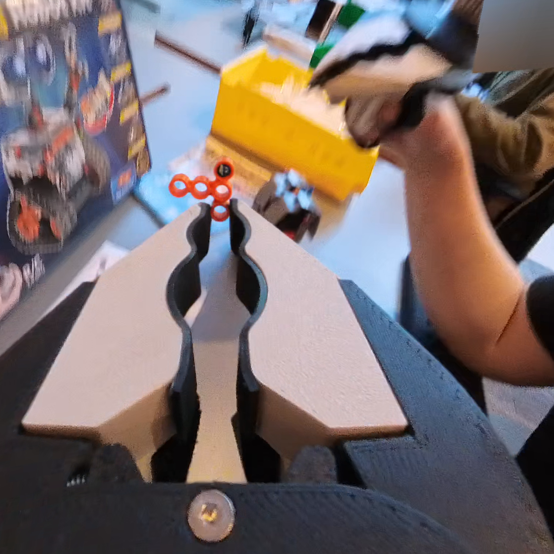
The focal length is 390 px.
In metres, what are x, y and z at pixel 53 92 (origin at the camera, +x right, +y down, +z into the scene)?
(-0.194, -0.161, 0.302)

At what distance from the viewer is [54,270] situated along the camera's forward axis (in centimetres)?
37.0

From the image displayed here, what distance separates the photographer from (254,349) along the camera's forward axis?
0.261 ft

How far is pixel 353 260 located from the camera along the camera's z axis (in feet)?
1.94

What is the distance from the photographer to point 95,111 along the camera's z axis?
0.36 metres

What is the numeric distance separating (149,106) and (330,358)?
26.74 inches

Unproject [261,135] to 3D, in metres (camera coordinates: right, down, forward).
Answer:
(-0.030, -0.245, 0.647)

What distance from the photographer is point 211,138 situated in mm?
647

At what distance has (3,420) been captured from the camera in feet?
0.20

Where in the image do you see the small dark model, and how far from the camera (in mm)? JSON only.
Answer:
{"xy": [287, 205], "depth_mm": 408}

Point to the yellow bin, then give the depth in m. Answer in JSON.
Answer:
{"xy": [287, 123], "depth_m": 0.618}

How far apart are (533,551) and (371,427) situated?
0.02m

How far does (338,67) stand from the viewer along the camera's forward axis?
0.840 ft

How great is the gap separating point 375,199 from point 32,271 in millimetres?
590

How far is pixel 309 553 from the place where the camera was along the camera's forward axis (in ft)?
0.17

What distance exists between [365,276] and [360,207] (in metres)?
0.17
